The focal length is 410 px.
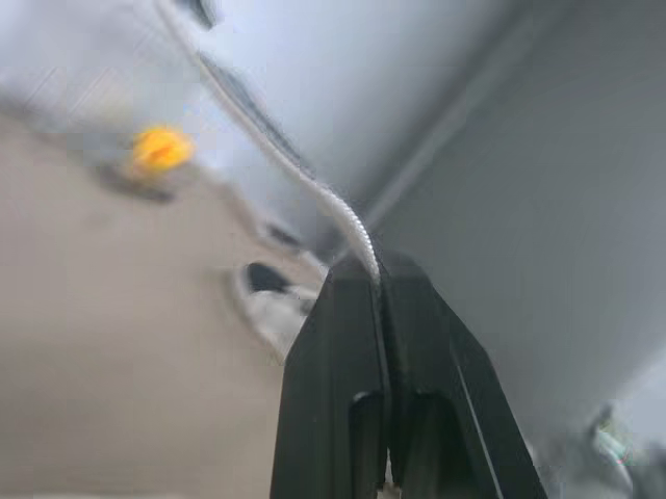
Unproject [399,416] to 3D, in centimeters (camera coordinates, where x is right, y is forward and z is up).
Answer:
(1.0, 6.2, -2.6)

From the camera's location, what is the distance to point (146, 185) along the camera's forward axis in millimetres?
532

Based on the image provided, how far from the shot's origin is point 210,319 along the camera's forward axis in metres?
0.360

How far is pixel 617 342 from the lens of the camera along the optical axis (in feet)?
2.695

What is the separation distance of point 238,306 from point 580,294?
74.6cm

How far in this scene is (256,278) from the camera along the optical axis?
40.7cm

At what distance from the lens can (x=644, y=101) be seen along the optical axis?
2.757 ft

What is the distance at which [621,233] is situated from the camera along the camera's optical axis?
2.729ft

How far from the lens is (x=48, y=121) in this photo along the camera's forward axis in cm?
51.4

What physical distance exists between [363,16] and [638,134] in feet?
2.056

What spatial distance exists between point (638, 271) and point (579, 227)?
0.141m

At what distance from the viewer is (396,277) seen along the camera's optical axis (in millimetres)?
75

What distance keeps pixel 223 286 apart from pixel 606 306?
787mm

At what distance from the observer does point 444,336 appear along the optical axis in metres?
0.064

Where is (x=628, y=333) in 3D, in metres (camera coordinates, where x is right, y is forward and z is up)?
(0.593, 0.818, -0.173)

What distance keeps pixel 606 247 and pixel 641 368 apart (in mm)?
248

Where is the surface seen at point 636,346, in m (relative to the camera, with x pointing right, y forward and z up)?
(0.606, 0.812, -0.199)

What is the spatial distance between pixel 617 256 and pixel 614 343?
0.178 m
